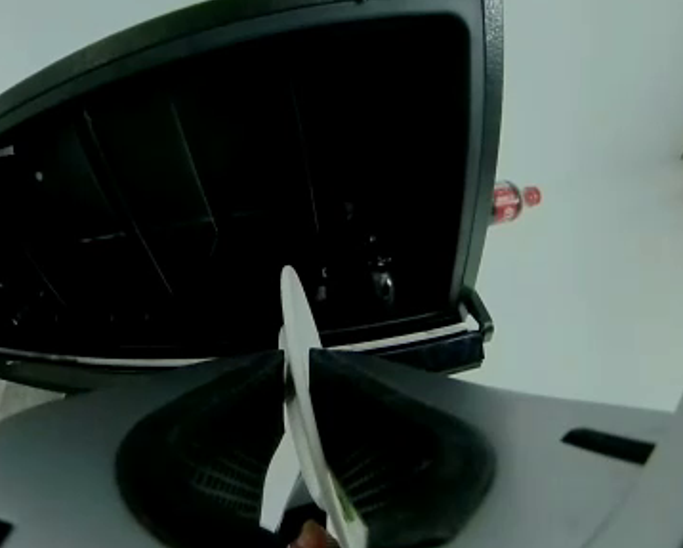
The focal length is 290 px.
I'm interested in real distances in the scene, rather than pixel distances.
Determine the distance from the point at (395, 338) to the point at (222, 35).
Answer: 357 mm.
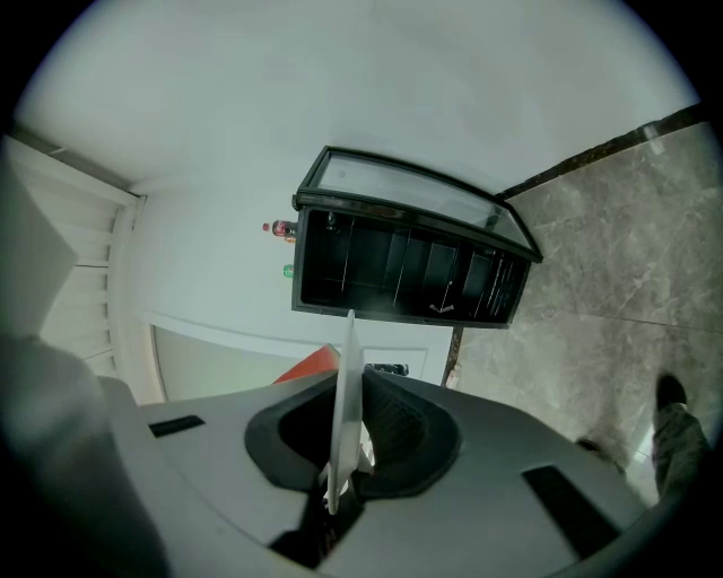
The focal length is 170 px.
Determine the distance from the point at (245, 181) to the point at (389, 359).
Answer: 1351 mm.
